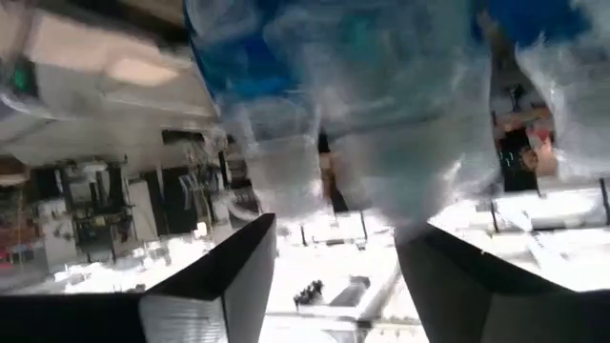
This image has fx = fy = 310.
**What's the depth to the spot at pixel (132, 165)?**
Roughly 15.4 feet.

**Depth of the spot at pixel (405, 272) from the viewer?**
It's about 0.3 feet away.

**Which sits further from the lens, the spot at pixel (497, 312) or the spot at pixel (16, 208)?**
It's the spot at pixel (16, 208).

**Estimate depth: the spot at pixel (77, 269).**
The spot at pixel (77, 269) sits about 14.1 feet away.

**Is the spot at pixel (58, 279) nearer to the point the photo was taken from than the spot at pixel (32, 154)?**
No.

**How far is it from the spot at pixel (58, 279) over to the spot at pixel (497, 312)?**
Looks like 18.3 feet.

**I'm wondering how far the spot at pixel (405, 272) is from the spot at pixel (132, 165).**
Straight line: 17.6 feet.

